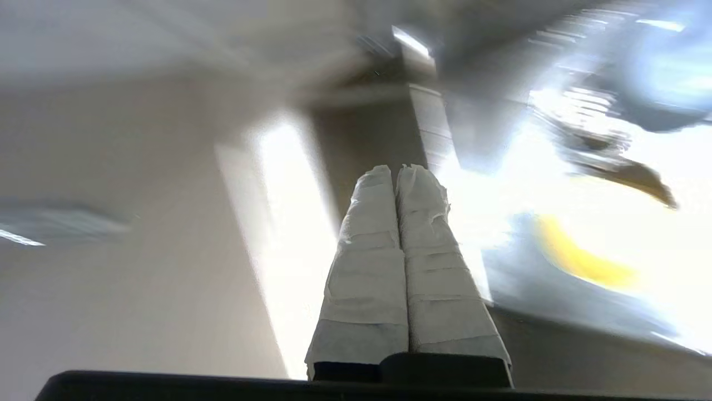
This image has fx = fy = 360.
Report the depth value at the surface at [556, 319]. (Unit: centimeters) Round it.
Its depth is about 50 centimeters.
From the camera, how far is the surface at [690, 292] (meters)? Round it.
0.37 meters or so.
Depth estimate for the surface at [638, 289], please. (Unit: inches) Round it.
Approximately 16 inches.
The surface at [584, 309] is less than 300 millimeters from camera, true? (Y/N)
N
